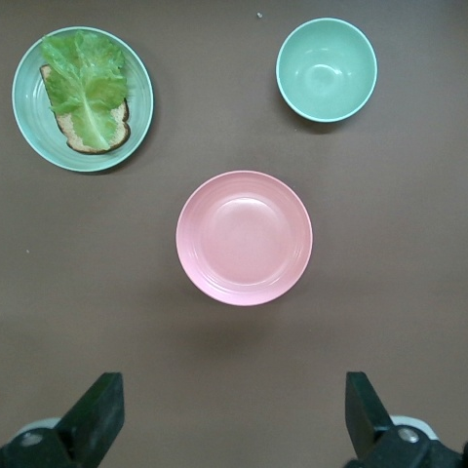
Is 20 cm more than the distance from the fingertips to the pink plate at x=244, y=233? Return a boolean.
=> False
